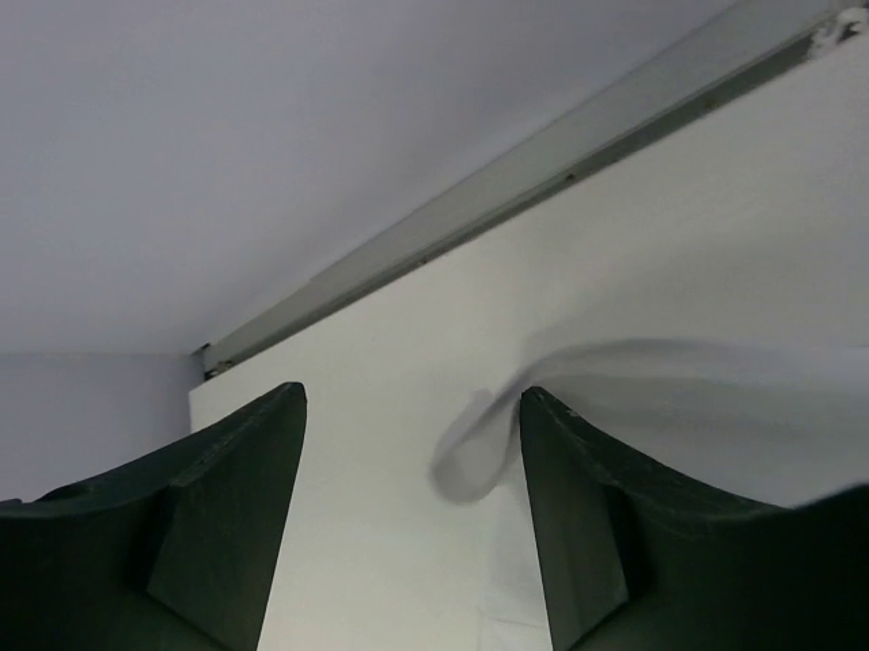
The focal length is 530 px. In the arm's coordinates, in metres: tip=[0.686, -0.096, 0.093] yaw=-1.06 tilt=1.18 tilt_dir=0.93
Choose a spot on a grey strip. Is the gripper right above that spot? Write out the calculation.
Grey strip: at (543, 170)
Where the gripper would land: (532, 396)
Error right in the picture ≈ 0.007 m
Error up in the picture ≈ 0.083 m
Picture right, in the arm's axes = (cos(yaw), sin(yaw)) = (cos(-1.06), sin(-1.06)) = (0.489, -0.872)
Picture up, in the arm's axes = (-sin(yaw), cos(yaw)) = (0.872, 0.489)
Move = error right × picture right + error up × picture up = 0.007 × (0.489, -0.872) + 0.083 × (0.872, 0.489) = (0.076, 0.034) m
Target = tip + move = (0.686, -0.096) + (0.076, 0.034) = (0.762, -0.062) m
Length of the move = √(0.076² + 0.034²) = 0.083 m
Lined up (within 0.02 m)? 0.083 ≥ 0.02, so no
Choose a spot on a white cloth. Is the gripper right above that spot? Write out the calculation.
White cloth: at (475, 456)
Where the gripper would land: (532, 396)
Error right in the picture ≈ -0.028 m
Error up in the picture ≈ -0.024 m
Picture right, in the arm's axes = (cos(yaw), sin(yaw)) = (cos(-1.06), sin(-1.06)) = (0.489, -0.872)
Picture up, in the arm's axes = (-sin(yaw), cos(yaw)) = (0.872, 0.489)
Move = error right × picture right + error up × picture up = -0.028 × (0.489, -0.872) + (-0.024) × (0.872, 0.489) = (-0.035, 0.013) m
Target = tip + move = (0.686, -0.096) + (-0.035, 0.013) = (0.651, -0.083) m
Length of the move = √((-0.035)² + 0.013²) = 0.037 m
Lined up (within 0.02 m)? 0.037 ≥ 0.02, so no
